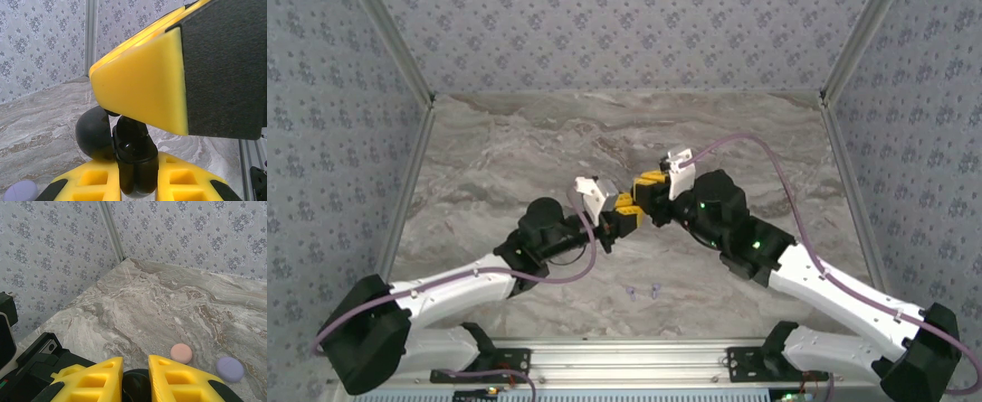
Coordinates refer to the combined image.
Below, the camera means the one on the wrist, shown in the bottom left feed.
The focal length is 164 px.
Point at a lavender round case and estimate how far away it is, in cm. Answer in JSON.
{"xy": [230, 368], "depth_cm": 32.4}
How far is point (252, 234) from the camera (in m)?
0.459
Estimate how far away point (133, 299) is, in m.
0.590
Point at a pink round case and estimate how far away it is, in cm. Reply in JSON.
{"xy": [181, 353], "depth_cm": 37.5}
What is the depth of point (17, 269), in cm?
56.9
